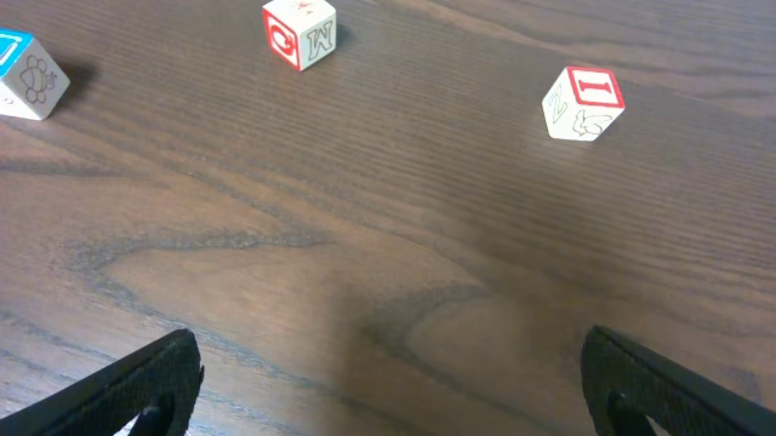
Across the image, toward the block located at <583, 103>, which way does the cube located at <33, 79> need to go? Left or right?
Options: left | right
=> right
Should the gripper go up or down in the frame to approach the block located at <583, 103>?
Options: down | up
=> up
